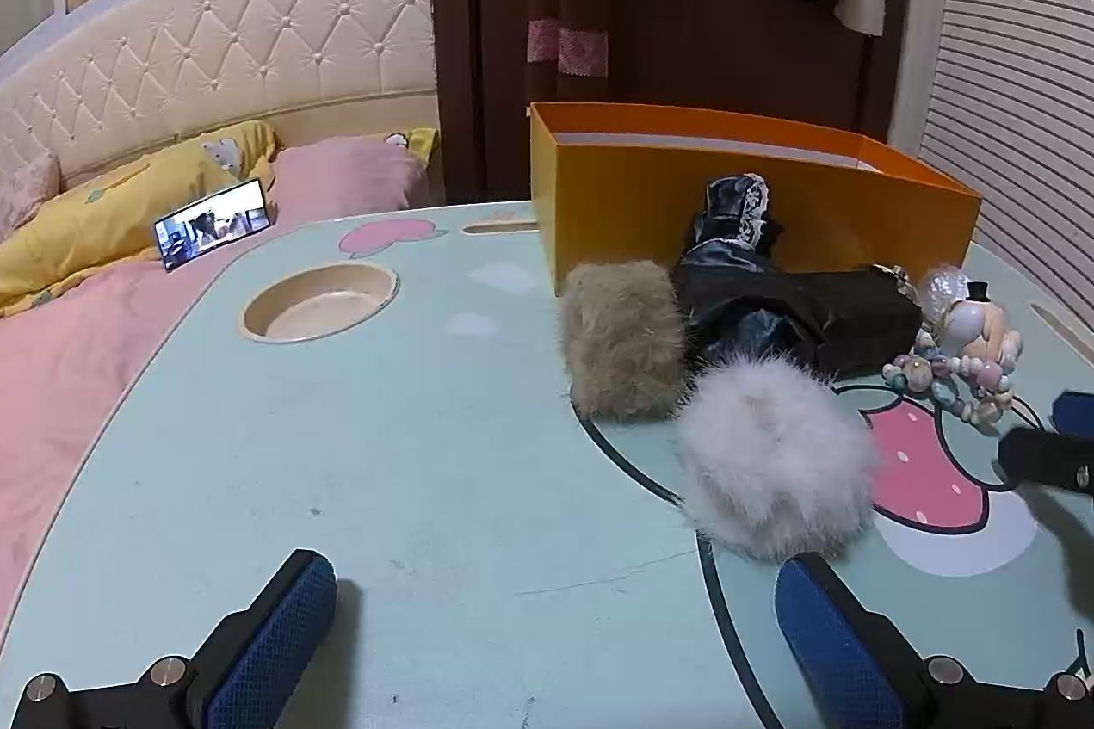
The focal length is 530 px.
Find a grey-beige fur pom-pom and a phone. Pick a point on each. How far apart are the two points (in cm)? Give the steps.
Grey-beige fur pom-pom: pixel (621, 318), depth: about 14.4 cm
Phone: pixel (228, 217), depth: about 54.8 cm
Difference across the image: about 48.0 cm
Depth difference = 54.8 - 14.4 = 40.4 cm
Straight-line distance = sqrt(difference across the image^2 + depth difference^2) = sqrt(48.0^2 + 40.4^2) = 62.7 cm
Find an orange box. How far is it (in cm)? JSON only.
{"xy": [621, 174], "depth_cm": 18.8}
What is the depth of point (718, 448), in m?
0.117
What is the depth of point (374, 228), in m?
0.296
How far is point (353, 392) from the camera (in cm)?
17.2
